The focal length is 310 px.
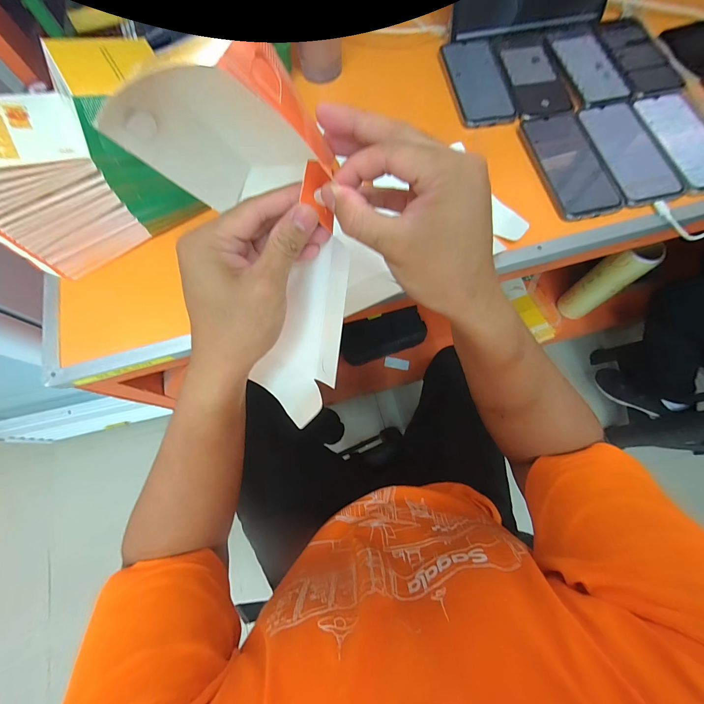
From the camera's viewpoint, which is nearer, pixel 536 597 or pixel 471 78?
pixel 536 597

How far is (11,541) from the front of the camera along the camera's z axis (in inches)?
51.29

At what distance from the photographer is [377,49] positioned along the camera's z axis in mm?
481

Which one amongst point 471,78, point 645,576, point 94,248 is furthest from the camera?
point 471,78

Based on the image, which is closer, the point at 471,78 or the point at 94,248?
the point at 94,248

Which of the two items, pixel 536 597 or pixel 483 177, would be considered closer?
pixel 483 177

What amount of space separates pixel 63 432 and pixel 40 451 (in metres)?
0.367

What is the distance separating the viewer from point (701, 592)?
0.583 ft

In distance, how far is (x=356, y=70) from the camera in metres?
0.496

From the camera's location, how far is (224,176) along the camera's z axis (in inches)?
10.02

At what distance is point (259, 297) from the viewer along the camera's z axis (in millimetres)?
192

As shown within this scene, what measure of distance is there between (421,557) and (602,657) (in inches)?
6.49

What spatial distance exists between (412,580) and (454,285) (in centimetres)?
25.9

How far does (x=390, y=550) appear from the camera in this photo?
322 mm

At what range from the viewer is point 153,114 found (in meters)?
0.196

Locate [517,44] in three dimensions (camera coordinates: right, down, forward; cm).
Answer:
(25.6, -47.6, 48.6)

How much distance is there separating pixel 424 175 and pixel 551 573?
0.294 meters

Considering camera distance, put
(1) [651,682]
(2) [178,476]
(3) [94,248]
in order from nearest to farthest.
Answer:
(1) [651,682], (2) [178,476], (3) [94,248]

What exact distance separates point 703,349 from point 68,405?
1.843 m

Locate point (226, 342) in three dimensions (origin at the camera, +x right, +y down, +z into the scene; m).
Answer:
(-0.078, -0.006, 0.197)

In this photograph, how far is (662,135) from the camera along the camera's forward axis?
1.370ft

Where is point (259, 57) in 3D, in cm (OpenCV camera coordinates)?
(-4.0, -12.9, 13.8)

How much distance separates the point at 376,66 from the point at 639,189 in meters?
0.415
